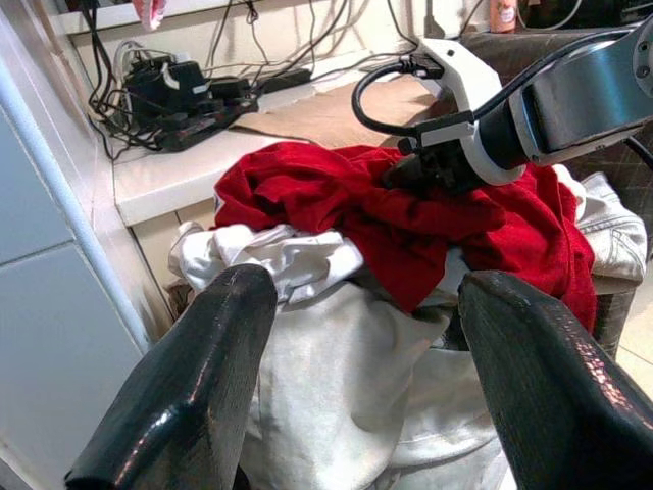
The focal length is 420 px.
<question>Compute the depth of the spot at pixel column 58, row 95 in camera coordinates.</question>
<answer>Approximately 0.414 meters</answer>
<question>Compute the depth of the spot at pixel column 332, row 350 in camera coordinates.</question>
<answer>Approximately 0.292 meters</answer>
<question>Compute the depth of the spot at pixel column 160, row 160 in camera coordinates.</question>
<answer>Approximately 0.616 meters</answer>
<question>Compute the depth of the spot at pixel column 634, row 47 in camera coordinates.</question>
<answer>Approximately 0.205 meters</answer>
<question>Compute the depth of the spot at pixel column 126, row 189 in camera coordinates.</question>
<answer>Approximately 0.534 meters</answer>
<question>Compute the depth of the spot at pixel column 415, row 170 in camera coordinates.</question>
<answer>Approximately 0.319 meters</answer>
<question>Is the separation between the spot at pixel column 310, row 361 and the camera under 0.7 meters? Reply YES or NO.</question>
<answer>YES</answer>
